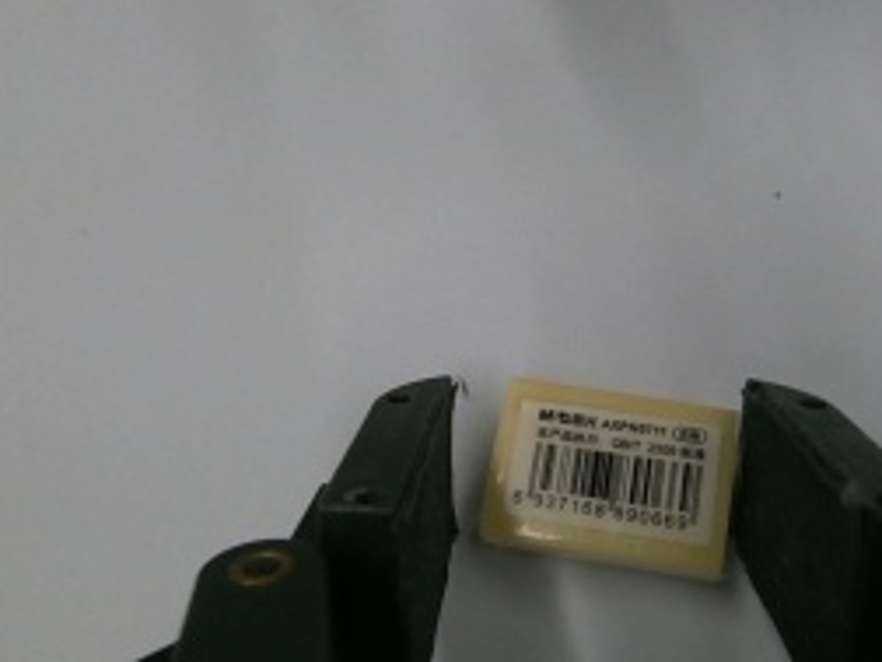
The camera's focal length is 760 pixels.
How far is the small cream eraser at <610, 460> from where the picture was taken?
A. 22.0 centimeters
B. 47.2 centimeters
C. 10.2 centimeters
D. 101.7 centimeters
C
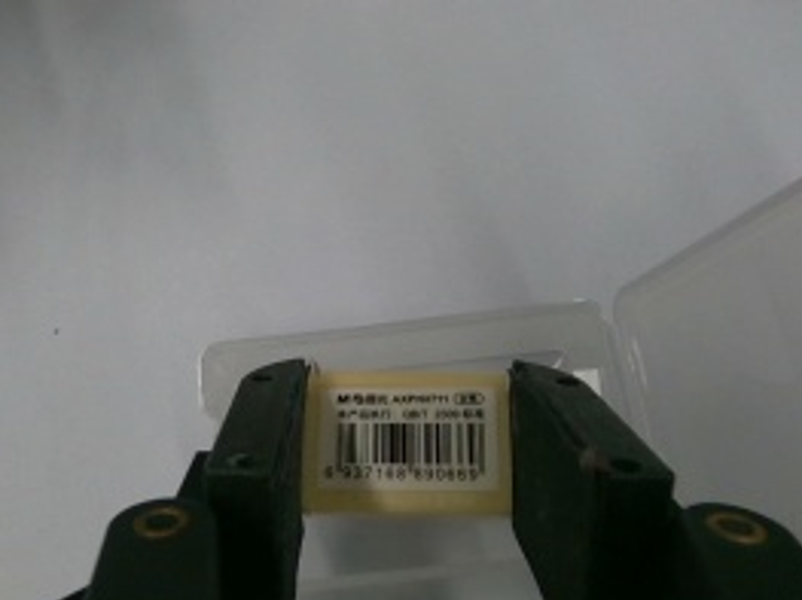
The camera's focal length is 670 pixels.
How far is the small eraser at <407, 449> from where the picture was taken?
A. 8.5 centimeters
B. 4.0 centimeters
A
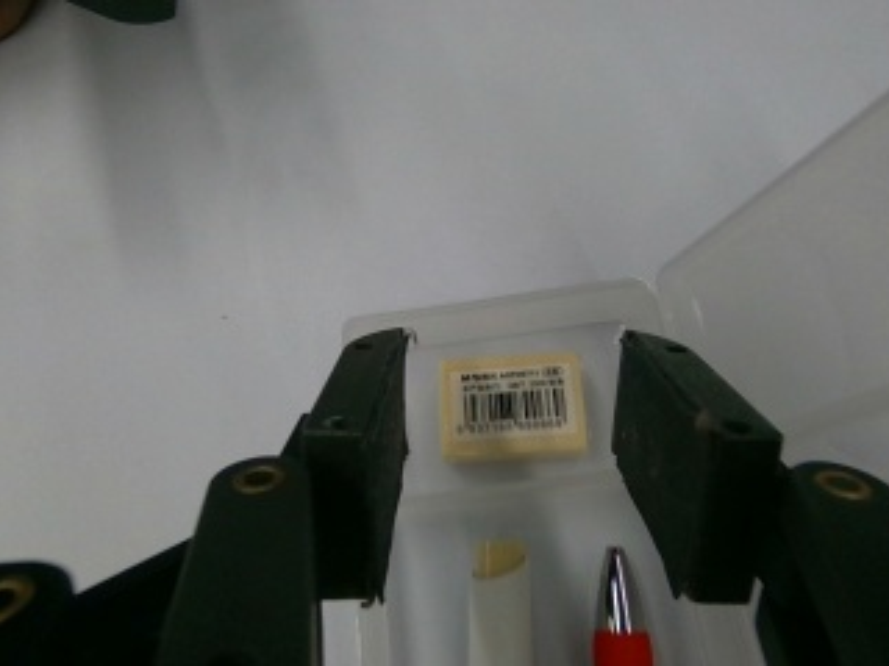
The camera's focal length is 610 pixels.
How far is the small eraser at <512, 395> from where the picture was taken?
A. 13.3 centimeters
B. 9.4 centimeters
A
